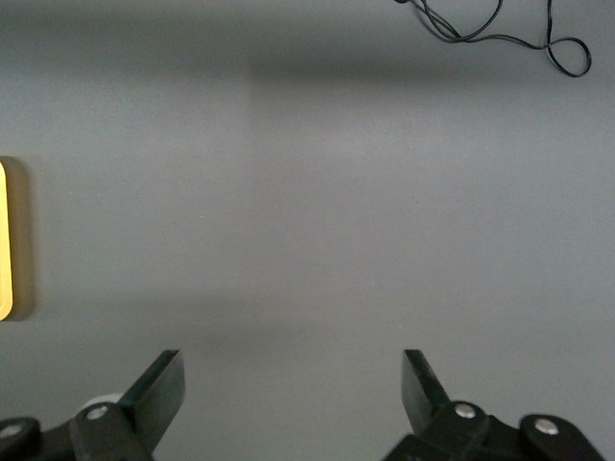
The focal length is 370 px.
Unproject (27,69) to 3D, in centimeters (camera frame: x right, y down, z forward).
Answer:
(-43.1, -24.8, 56.2)

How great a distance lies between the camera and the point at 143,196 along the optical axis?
0.584 m

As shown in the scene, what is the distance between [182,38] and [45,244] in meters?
0.389

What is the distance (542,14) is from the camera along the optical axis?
1.844ft

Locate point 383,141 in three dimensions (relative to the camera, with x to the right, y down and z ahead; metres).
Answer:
(0.115, -0.141, 0.580)

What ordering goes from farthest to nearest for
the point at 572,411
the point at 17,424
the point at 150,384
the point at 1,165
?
the point at 572,411, the point at 1,165, the point at 150,384, the point at 17,424

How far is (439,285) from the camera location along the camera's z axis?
605mm

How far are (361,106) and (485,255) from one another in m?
0.312

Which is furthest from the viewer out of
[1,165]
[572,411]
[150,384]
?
[572,411]

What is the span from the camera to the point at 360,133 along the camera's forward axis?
57.8cm

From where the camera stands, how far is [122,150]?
576mm

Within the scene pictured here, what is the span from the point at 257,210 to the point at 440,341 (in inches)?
14.58

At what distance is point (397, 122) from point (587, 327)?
46.7 centimetres

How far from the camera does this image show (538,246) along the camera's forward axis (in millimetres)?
600

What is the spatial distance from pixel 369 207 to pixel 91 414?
518 millimetres

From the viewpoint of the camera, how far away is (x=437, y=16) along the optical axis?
561mm

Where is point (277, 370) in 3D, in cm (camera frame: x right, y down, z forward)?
(-5.4, 23.0, 61.7)

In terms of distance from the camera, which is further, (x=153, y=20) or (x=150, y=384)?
(x=153, y=20)

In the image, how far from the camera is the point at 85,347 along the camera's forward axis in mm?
608

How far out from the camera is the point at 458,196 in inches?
23.23

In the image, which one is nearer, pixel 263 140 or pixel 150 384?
pixel 150 384

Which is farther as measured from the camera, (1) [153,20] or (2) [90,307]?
(2) [90,307]

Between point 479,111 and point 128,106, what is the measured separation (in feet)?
1.785
